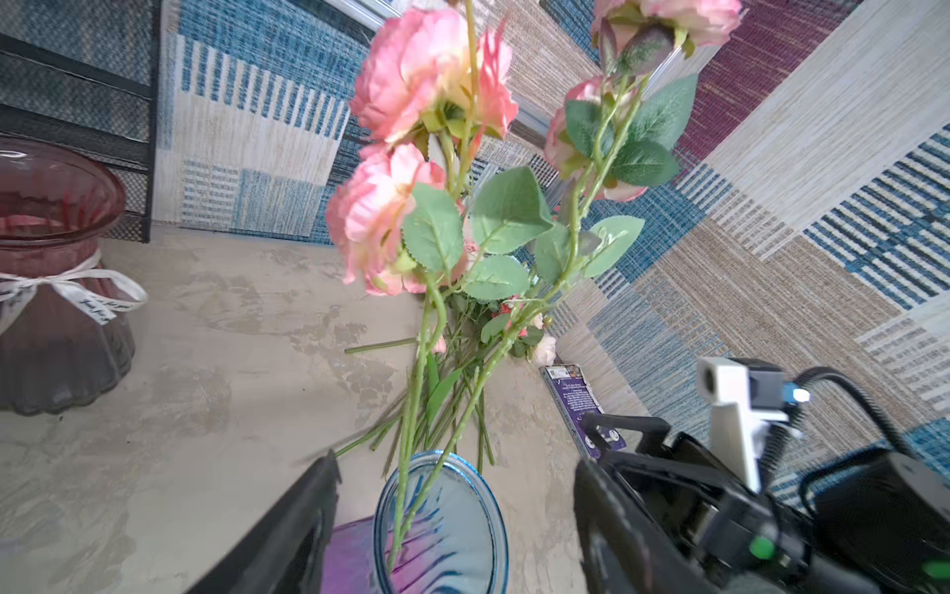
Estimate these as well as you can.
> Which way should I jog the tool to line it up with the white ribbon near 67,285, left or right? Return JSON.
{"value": "left"}
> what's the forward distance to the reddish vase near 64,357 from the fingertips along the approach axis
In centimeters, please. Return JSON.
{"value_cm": 17.0}
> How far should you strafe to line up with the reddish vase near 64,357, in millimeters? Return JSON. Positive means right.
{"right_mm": -331}
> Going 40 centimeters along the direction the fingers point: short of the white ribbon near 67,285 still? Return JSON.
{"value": false}
